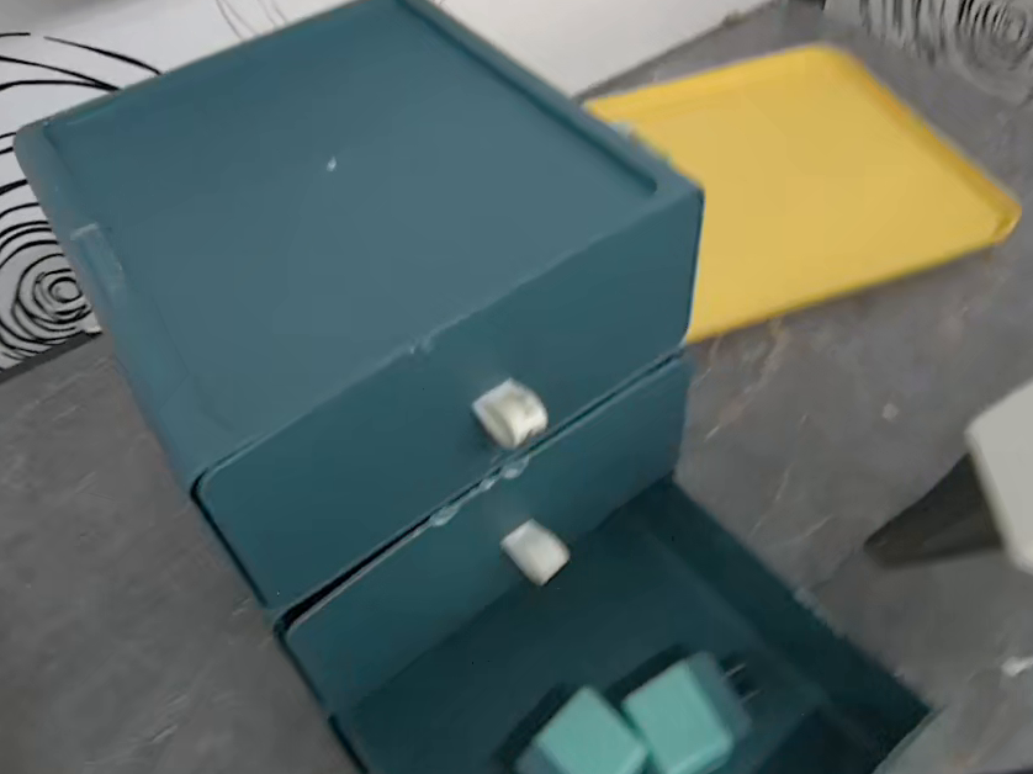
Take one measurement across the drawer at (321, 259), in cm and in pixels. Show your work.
Real size ≈ 18.2 cm
Opposite edges: (131, 386), (564, 98)
Size in pixels = sqrt((564 - 131)^2 + (386 - 98)^2) = 520 px
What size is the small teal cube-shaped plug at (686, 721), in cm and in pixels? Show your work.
Real size ≈ 4.6 cm
Opposite edges: (646, 746), (736, 692)
Size in pixels = sqrt((736 - 646)^2 + (746 - 692)^2) = 105 px
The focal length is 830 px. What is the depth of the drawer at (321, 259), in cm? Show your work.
Depth = focal length * real size / size in pixels = 830 * 18.2 / 520 = 29.1 cm
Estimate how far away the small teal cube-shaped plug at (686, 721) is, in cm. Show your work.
Depth = focal length * real size / size in pixels = 830 * 4.6 / 105 = 36.4 cm
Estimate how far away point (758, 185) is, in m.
0.641
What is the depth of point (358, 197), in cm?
29.4
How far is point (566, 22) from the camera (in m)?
0.738
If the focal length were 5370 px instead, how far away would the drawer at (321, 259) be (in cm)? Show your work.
Depth = focal length * real size / size in pixels = 5370 * 18.2 / 520 = 187.9 cm
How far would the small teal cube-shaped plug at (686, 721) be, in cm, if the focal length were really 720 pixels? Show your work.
Depth = focal length * real size / size in pixels = 720 * 4.6 / 105 = 31.5 cm
